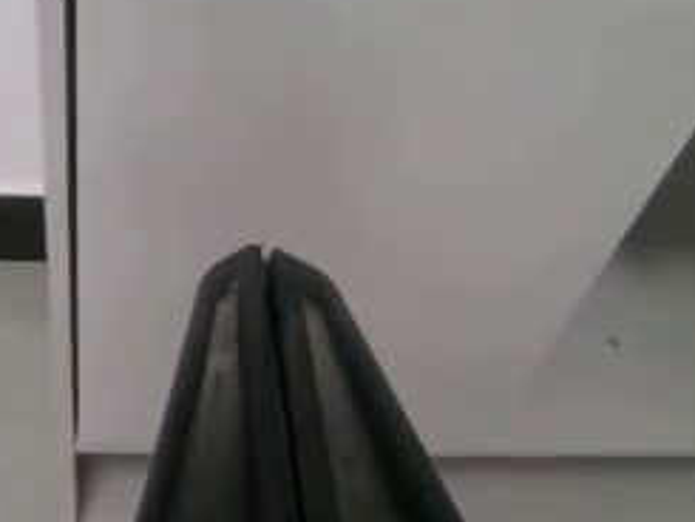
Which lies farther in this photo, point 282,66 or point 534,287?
point 534,287

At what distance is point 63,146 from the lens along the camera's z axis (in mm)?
285

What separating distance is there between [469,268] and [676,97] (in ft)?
0.303

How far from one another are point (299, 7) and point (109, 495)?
0.344m

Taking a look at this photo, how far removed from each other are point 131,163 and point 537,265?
0.164 metres

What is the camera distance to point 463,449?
1.575ft

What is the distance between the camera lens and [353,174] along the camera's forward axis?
1.049ft

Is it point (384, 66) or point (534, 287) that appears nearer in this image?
point (384, 66)

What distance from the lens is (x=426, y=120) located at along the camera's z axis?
12.12 inches

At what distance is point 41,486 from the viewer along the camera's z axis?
0.525 m

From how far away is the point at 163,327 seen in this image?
1.182 feet

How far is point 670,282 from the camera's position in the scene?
576mm

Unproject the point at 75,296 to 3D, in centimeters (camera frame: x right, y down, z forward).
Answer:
(-10.4, 1.3, 34.1)

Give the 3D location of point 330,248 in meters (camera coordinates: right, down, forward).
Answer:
(-0.008, -0.004, 0.344)

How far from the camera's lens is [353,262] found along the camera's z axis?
0.352m

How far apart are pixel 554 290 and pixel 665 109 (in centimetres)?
9.1

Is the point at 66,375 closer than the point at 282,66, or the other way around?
the point at 282,66

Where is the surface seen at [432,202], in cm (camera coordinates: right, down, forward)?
(2.8, -2.0, 33.6)

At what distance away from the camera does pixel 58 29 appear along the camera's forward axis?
256mm

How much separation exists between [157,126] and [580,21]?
129 mm

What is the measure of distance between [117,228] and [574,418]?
0.289 meters
